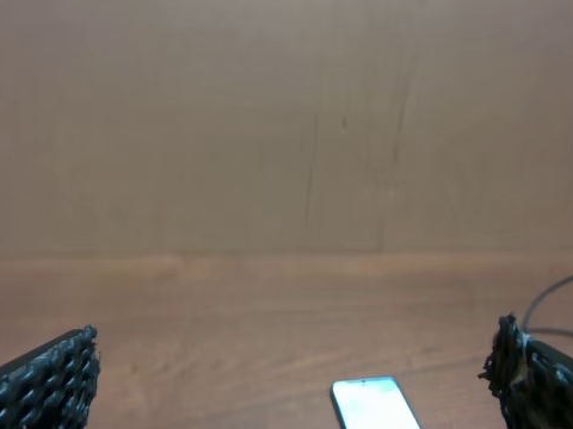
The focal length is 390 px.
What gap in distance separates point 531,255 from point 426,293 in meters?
0.291

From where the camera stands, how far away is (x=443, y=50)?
2.008ft

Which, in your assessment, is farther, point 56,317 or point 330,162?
point 330,162

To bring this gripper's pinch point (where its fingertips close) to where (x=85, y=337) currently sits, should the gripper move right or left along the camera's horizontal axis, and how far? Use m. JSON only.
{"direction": "left", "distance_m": 0.044}

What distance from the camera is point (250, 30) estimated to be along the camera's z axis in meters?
0.559

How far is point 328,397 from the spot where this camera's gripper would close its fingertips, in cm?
36.3

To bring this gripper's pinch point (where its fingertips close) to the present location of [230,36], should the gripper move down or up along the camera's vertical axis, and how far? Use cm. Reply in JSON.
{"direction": "up", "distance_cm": 29.2}

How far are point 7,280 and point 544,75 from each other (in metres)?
0.920

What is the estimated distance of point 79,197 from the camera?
610 mm

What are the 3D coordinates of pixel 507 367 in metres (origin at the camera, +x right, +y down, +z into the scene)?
(0.051, 0.036, 0.090)

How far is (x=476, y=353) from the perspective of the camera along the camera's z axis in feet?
1.616

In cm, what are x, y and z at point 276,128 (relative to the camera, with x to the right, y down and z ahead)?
(-1.6, -13.8, 61.8)

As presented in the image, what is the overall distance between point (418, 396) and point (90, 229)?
0.541m

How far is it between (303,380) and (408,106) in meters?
0.455

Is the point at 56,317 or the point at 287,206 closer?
the point at 56,317

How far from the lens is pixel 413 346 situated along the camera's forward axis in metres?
0.497

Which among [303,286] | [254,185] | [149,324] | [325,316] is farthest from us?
[254,185]

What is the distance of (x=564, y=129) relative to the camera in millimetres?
698

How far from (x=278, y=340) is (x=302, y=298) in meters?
0.098

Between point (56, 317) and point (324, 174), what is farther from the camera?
point (324, 174)

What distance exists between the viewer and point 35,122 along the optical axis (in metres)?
0.560

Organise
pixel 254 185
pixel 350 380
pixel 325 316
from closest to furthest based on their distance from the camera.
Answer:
pixel 350 380 < pixel 325 316 < pixel 254 185

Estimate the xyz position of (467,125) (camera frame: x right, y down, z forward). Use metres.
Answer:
(0.310, -0.152, 0.666)

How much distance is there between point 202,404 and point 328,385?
5.45 inches

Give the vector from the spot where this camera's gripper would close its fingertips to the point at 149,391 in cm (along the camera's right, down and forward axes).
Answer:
(-14.3, 15.4, 31.2)

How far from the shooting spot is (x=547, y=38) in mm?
630

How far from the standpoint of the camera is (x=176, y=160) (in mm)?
612
